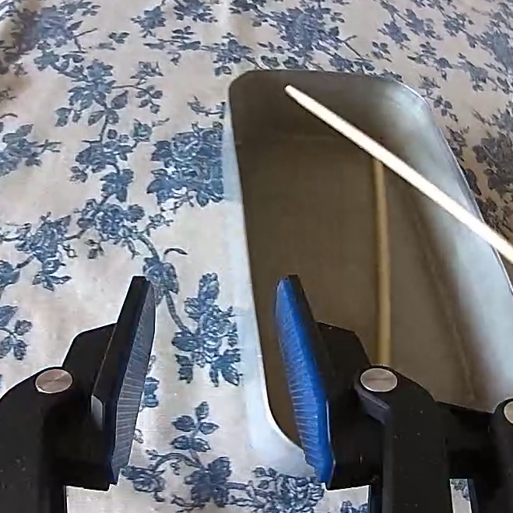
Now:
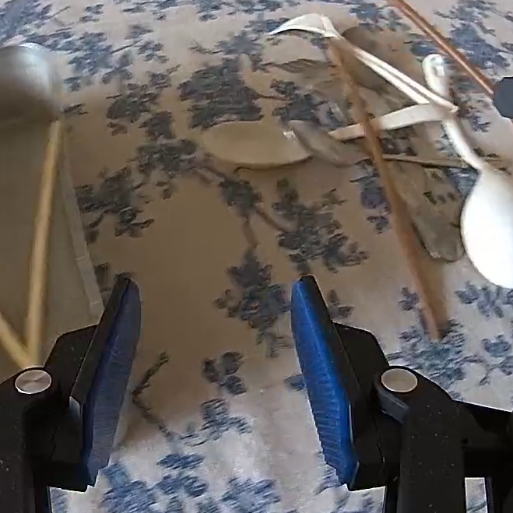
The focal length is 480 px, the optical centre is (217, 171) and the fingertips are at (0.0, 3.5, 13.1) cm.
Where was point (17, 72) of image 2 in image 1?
[380, 103]
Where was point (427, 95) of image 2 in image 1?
out of view
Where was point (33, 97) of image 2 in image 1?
[400, 129]
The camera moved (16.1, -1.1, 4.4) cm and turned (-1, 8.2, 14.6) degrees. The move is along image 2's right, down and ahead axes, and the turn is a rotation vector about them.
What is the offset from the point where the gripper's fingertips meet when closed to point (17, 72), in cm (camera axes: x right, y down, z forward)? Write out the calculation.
Same point in image 1: (380, 103)
Lens distortion: too large to triangulate
Depth ≈ 25.4 cm
Right of the camera ≈ -11.4 cm
Down from the camera ≈ -5.7 cm
Offset = (right, down, depth) − fingertips = (-11.4, -5.7, 25.4) − (0.0, 3.5, 13.1) = (-11.4, -9.2, 12.3) cm
Is that point where the fingertips would close? no
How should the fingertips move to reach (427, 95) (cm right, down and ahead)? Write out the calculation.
Same point in image 1: out of view, so can't triangulate
Depth ≈ 29.6 cm
Right of the camera ≈ 14.1 cm
Down from the camera ≈ -5.1 cm
Offset = (right, down, depth) − fingertips = (14.1, -5.1, 29.6) − (0.0, 3.5, 13.1) = (14.1, -8.6, 16.5) cm
Is that point where the fingertips would close? no
